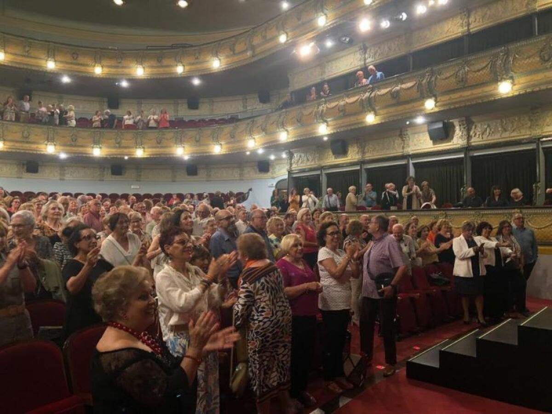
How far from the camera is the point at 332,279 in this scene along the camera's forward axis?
330 cm

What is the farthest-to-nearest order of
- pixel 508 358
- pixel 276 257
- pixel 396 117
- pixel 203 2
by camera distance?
pixel 203 2 > pixel 396 117 > pixel 276 257 > pixel 508 358

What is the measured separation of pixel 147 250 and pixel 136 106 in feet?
57.2

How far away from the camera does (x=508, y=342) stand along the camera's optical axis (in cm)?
333

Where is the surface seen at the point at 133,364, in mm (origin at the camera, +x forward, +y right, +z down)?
(1322, -467, 515)

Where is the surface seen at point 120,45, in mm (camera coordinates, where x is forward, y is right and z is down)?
(17984, -6928, -7194)

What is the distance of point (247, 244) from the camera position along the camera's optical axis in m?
2.67

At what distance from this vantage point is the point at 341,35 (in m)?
12.7

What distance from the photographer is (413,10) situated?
438 inches

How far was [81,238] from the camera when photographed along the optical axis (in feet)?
8.50

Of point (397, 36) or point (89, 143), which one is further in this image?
point (89, 143)

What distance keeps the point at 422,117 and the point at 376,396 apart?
8725mm

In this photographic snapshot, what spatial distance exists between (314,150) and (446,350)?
36.9ft

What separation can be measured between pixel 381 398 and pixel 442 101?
8.28 metres

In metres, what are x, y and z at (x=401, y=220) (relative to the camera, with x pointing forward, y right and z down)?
(9.29, 2.89, 0.30)

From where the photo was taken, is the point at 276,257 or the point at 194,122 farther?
the point at 194,122

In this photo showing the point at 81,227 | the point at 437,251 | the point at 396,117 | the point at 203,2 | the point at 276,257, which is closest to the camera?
the point at 81,227

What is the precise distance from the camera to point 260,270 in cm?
257

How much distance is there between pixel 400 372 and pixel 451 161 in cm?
857

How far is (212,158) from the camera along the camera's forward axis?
1666 cm

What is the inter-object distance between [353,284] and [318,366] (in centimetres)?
154

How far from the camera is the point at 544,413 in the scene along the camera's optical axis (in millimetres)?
3059

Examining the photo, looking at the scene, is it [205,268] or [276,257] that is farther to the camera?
[276,257]
